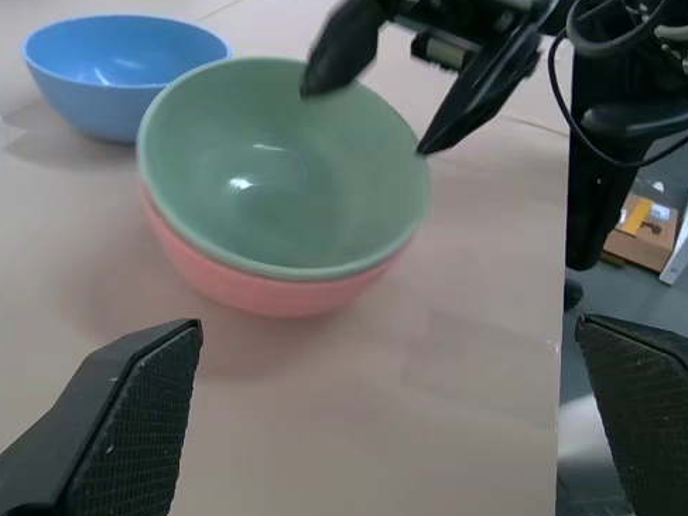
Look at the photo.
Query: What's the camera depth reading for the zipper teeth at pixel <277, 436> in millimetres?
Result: I'd need a view that shows the zipper teeth, and this one doesn't.
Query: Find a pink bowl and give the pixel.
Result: <262, 283>
